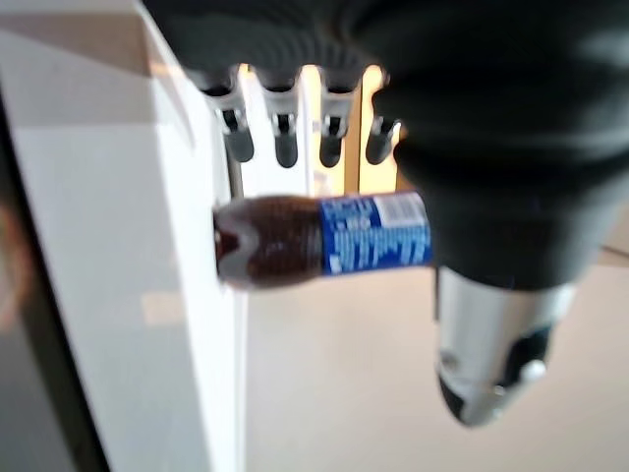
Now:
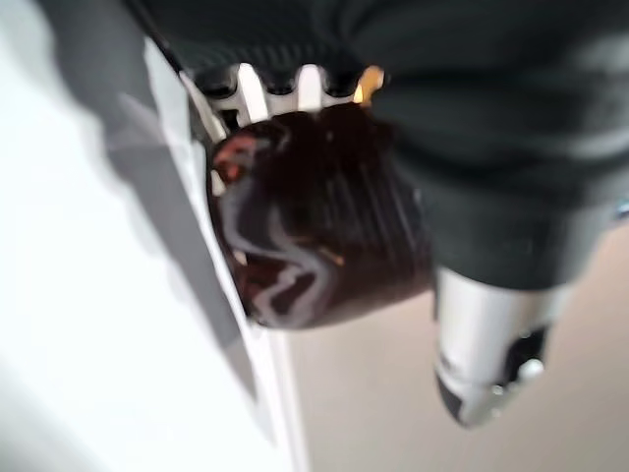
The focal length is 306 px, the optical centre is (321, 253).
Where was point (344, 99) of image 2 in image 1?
on the gripper
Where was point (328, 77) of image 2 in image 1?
on the gripper
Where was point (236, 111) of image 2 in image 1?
on the gripper
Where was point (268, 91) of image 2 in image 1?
on the gripper
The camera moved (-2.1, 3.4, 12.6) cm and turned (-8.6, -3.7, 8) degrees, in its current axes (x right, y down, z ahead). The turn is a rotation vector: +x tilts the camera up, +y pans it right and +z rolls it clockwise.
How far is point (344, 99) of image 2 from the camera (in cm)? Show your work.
Match in image 1: it moves with the camera, so can't triangulate
Depth by eye ~ 12.1 cm
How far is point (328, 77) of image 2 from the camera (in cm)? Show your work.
Match in image 1: it moves with the camera, so can't triangulate
Depth by eye ~ 11.0 cm
